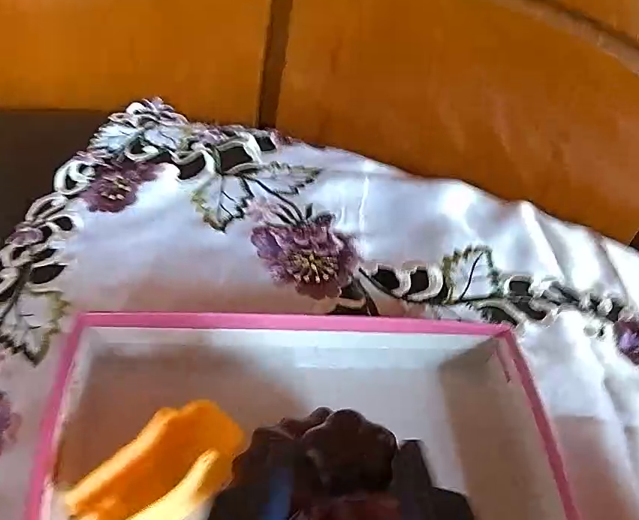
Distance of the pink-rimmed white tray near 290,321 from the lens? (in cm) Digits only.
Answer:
18.5
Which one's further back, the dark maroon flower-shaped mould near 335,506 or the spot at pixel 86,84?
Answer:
spot at pixel 86,84
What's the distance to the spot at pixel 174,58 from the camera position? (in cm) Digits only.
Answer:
35.7
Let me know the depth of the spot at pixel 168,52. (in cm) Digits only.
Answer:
35.4
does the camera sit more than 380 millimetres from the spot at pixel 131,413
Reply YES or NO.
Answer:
NO
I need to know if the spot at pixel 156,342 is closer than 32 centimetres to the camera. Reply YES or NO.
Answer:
YES
